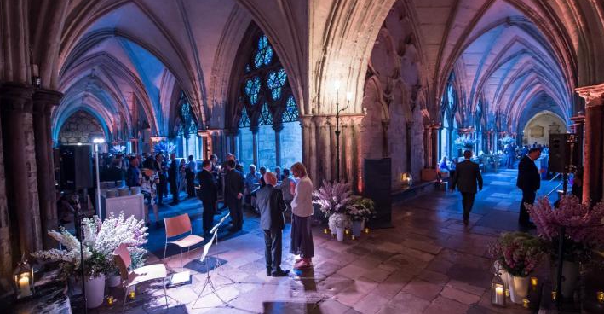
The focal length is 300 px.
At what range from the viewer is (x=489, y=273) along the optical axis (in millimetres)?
4316

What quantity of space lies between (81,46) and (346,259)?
12.0 metres

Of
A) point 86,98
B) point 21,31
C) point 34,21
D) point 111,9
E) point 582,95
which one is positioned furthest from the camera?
point 86,98

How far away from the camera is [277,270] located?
4.35 metres

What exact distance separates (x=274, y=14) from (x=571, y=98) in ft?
36.9

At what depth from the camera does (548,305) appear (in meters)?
3.31

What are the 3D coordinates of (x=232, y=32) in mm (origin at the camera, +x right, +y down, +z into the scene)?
(-2391, -4285, 10367)

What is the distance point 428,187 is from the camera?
36.2 ft

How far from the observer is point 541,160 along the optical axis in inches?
588

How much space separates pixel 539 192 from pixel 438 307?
9.68m

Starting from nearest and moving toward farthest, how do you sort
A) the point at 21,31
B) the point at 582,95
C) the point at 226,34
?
the point at 21,31 < the point at 582,95 < the point at 226,34

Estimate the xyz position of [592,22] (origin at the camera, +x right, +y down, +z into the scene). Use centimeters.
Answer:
(458, -212, 491)

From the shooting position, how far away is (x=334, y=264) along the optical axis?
4.71 meters

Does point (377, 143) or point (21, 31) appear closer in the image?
point (21, 31)

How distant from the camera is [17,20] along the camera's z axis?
10.9 ft

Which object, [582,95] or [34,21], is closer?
[34,21]

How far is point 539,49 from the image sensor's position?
14803 millimetres

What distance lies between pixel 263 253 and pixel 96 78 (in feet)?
60.3

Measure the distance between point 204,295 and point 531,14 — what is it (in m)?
11.4

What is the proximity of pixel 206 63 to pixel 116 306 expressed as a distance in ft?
30.3

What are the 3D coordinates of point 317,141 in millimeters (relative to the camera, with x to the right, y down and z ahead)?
(363, -385, 7360)

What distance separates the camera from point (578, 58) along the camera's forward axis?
5045 mm
